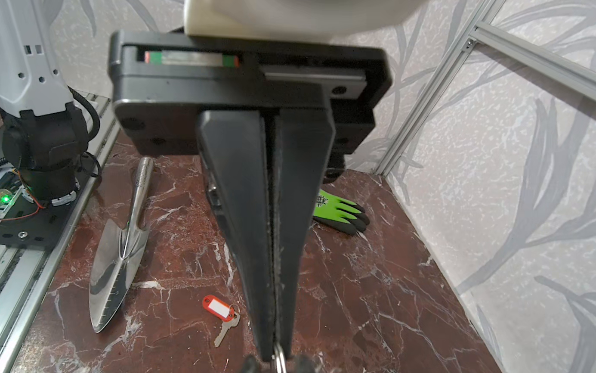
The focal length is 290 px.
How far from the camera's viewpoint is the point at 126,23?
1.947 ft

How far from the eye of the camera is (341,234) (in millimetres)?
625

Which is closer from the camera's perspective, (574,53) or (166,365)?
(166,365)

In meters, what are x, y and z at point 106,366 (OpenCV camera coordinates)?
(-0.214, 0.189, 0.299)

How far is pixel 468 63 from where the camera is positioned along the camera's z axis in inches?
29.22

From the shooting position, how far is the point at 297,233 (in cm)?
9.7

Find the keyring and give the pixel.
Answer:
[218,309]

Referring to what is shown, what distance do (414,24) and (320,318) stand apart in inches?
25.31

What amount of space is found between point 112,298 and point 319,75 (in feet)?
1.208

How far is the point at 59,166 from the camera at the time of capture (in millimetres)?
376

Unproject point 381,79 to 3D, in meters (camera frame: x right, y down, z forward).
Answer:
(0.032, -0.038, 0.119)

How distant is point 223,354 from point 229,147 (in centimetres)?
34.9

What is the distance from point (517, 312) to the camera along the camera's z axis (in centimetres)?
55.5

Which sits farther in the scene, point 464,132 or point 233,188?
point 464,132

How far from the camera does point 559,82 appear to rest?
21.20 inches

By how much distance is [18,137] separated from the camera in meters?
0.328

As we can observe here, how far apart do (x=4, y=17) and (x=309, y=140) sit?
0.364 m

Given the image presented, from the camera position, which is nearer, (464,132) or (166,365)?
(166,365)
